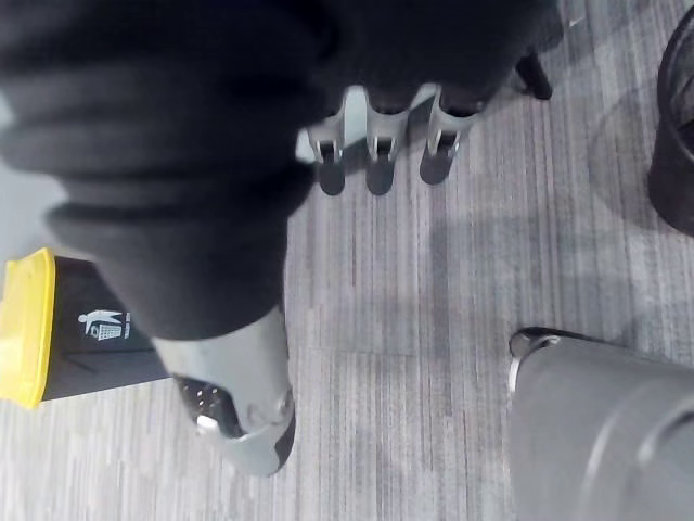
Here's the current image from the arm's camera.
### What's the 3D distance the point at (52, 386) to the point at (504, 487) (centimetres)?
71

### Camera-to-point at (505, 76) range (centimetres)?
9

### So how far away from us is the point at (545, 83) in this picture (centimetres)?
55

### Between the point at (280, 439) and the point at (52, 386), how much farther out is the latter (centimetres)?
41

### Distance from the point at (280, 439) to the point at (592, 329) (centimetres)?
56

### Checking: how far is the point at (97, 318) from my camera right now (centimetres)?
53

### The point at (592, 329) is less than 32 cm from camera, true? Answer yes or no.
No

